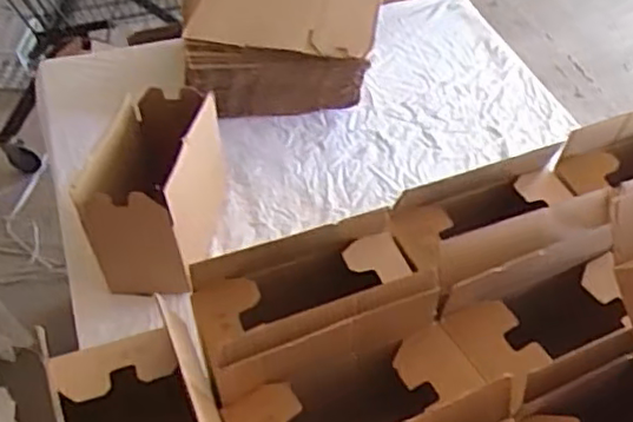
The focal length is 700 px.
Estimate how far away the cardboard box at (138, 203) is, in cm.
94.7
